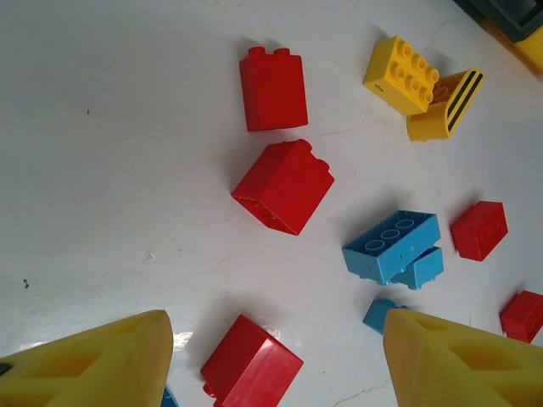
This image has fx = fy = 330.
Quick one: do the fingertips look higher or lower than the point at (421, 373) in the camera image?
higher
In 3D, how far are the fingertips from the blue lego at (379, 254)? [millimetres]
about 130 millimetres
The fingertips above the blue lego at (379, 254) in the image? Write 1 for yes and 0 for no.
0
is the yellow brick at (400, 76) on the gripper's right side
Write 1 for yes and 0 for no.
1
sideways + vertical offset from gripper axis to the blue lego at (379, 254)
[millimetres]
right 64 millimetres; down 46 millimetres
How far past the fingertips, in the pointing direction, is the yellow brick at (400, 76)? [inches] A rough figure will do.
about 6 inches
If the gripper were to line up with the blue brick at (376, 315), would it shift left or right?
right
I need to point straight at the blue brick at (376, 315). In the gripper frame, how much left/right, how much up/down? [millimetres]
right 73 millimetres; down 106 millimetres
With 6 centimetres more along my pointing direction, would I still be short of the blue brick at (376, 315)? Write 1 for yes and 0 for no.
1
